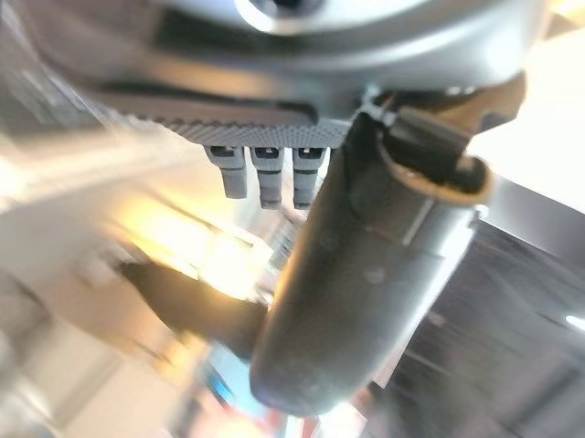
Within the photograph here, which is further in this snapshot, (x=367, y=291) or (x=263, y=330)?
(x=263, y=330)

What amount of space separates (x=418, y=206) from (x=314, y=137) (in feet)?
0.128

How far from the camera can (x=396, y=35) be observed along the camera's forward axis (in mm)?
46

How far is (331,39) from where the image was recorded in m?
0.047

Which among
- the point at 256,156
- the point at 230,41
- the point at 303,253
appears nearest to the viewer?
the point at 230,41

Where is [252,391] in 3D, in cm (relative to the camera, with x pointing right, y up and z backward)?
(-1.8, -5.6, -9.7)

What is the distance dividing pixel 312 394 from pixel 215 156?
0.104m

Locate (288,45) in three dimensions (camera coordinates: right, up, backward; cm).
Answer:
(-0.3, 3.2, -4.8)

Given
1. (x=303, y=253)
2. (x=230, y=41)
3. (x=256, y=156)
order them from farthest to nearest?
(x=256, y=156)
(x=303, y=253)
(x=230, y=41)

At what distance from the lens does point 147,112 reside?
63 millimetres

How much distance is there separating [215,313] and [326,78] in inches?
3.88

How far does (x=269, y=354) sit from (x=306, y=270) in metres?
0.035

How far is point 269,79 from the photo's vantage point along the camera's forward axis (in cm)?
5.4

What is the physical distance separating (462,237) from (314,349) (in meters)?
0.047

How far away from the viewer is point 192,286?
0.128 m

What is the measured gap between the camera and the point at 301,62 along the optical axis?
5.0cm

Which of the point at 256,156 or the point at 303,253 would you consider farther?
the point at 256,156

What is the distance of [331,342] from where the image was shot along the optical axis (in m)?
0.073

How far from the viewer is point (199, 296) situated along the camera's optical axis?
0.404 ft

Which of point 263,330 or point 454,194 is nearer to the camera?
point 454,194

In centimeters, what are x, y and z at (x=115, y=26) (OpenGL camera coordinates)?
(-2.9, 3.1, -4.2)

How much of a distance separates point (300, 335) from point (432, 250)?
4.0cm

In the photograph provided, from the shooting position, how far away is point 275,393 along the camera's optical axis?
0.092 metres
